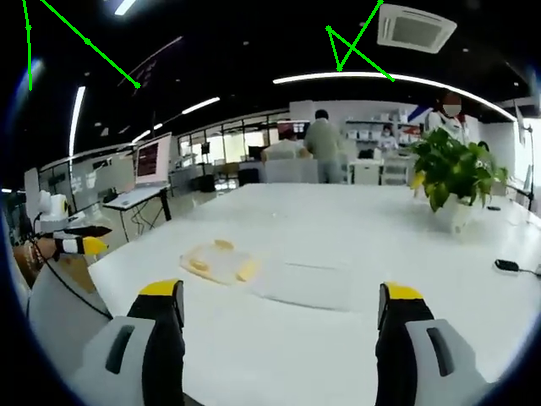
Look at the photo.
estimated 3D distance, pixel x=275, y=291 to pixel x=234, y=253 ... 169 millimeters
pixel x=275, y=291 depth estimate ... 301 millimeters
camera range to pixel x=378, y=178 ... 2642 millimeters
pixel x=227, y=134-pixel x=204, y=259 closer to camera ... pixel x=204, y=259
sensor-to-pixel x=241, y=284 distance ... 324 millimeters
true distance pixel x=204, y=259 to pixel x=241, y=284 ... 133 millimeters
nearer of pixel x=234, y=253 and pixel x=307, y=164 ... pixel x=234, y=253
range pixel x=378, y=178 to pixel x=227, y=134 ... 5008 millimeters
